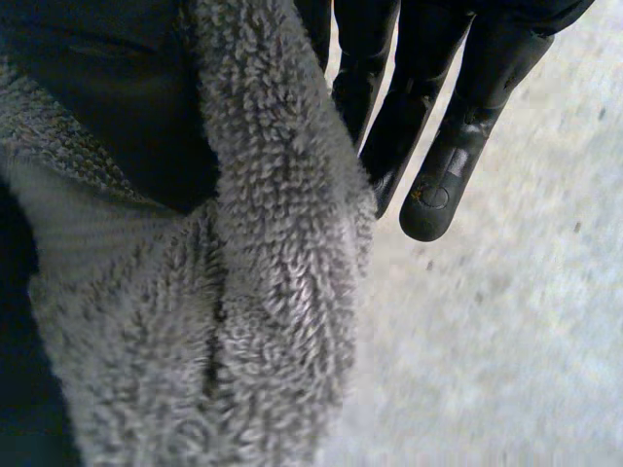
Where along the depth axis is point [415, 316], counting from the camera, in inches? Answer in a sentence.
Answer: From where the picture was taken, point [415, 316] is about 19.5 inches away.
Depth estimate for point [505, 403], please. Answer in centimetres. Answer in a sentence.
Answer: From where the picture was taken, point [505, 403] is about 49.4 centimetres away.
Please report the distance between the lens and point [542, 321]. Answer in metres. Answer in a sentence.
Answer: Looking through the camera, point [542, 321] is about 0.476 metres away.
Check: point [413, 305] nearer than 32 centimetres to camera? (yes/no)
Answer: No
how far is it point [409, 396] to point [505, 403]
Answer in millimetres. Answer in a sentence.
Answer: Between point [409, 396] and point [505, 403], the distance is 123 millimetres.
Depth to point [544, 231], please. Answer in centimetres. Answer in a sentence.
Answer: In camera coordinates, point [544, 231] has a depth of 46.3 centimetres.
